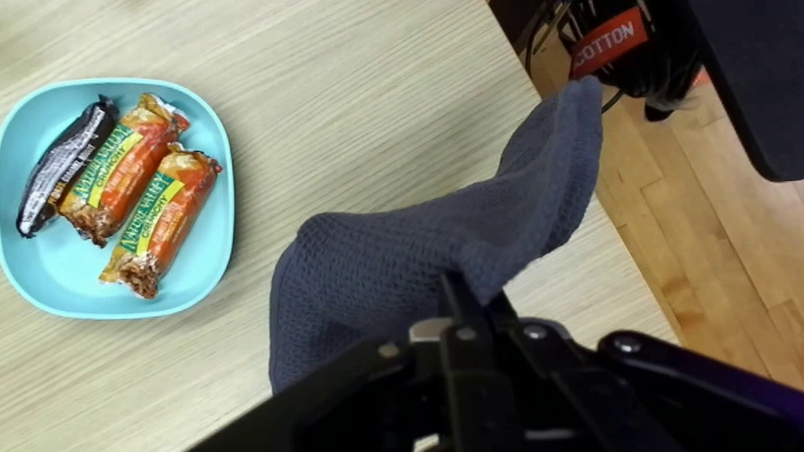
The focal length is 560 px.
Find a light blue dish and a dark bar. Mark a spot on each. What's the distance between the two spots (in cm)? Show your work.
Light blue dish: pixel (54, 268), depth: about 45.9 cm
Dark bar: pixel (69, 168), depth: about 43.7 cm
Gap across the image: about 8.3 cm
Depth gap = 45.9 - 43.7 = 2.2 cm
Distance = sqrt(gap across the image^2 + depth gap^2) = sqrt(8.3^2 + 2.2^2) = 8.6 cm
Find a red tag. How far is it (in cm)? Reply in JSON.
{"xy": [611, 41], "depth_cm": 48.0}
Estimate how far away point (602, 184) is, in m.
1.185
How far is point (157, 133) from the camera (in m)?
0.434
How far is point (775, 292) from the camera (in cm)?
119.4
